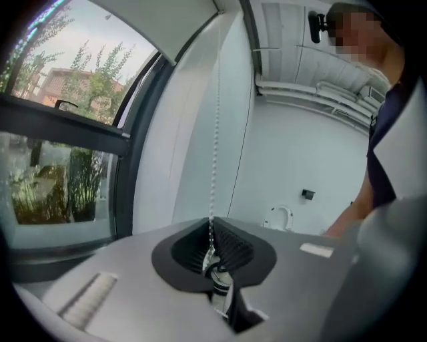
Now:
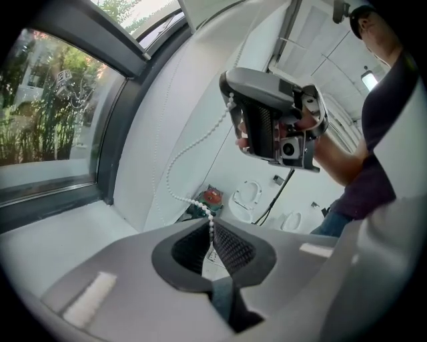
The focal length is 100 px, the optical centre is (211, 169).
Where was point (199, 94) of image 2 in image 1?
[179, 173]
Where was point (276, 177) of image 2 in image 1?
[304, 191]
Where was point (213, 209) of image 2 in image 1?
hidden
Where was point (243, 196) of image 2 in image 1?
[273, 226]
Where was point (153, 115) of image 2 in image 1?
[147, 196]
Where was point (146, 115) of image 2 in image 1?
[142, 196]
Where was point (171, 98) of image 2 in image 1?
[157, 179]
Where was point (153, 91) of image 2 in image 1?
[142, 170]
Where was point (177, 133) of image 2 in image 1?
[169, 218]
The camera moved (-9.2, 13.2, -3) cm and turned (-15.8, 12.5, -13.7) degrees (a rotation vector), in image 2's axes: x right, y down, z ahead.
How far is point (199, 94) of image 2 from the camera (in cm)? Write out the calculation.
Match in image 1: (179, 173)
Lens distortion: too large to triangulate
Depth by eye: about 24.7 cm
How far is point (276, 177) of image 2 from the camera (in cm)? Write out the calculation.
Match in image 1: (304, 191)
Lens distortion: too large to triangulate
Depth by eye: about 160.4 cm
